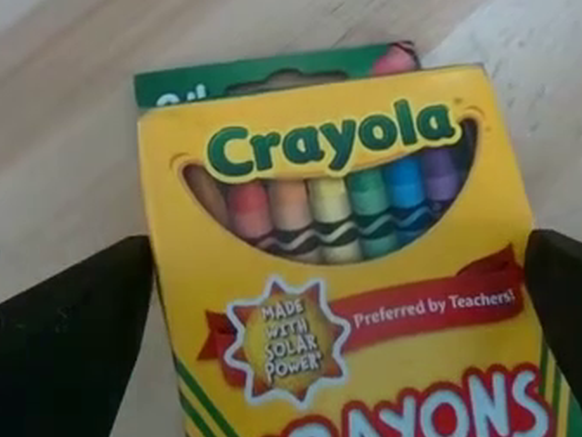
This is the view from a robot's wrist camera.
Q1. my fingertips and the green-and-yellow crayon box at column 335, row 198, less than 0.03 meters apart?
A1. yep

